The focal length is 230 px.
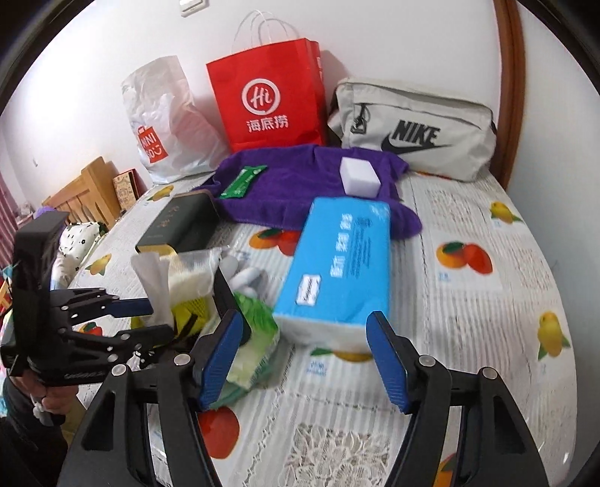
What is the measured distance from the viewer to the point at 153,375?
0.216ft

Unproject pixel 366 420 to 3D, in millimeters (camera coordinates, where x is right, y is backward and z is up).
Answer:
(50, -146, -133)

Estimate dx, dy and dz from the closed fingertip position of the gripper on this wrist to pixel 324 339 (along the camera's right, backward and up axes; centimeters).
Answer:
(1.5, -5.1, -3.3)

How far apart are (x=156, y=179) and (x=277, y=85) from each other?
41.8 centimetres

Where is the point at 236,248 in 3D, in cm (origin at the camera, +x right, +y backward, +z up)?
(-9.5, -31.0, 0.9)

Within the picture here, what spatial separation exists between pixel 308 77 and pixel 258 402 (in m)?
0.516

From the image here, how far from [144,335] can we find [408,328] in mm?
236

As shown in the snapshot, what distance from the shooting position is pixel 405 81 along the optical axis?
0.403m

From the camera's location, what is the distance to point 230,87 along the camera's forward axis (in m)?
0.388

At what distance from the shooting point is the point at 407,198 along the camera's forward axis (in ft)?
1.109

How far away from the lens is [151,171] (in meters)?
0.510

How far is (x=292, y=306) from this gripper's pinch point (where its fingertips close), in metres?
0.042

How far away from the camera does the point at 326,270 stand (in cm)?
18.6

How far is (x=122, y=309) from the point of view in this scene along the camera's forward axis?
6.80 inches

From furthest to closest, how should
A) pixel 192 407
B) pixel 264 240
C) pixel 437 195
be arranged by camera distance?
pixel 437 195 → pixel 264 240 → pixel 192 407

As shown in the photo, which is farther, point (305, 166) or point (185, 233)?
point (305, 166)

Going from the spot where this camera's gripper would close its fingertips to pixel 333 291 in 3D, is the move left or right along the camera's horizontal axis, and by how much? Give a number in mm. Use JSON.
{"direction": "right", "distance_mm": 21}

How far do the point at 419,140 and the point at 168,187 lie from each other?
0.594 m

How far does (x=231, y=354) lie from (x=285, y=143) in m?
0.478

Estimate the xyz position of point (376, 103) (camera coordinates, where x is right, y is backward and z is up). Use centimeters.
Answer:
(13.6, -35.5, 28.8)

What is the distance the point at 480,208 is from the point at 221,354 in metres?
0.419

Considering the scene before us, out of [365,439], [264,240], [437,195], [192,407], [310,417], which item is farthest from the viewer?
[437,195]

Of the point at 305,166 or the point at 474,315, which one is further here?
the point at 305,166

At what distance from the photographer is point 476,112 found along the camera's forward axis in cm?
29.6

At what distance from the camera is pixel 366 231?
21.1 centimetres

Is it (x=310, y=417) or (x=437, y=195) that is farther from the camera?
(x=437, y=195)

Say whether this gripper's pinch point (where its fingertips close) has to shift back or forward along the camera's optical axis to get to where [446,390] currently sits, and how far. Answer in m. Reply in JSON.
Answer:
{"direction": "back", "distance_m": 0.073}
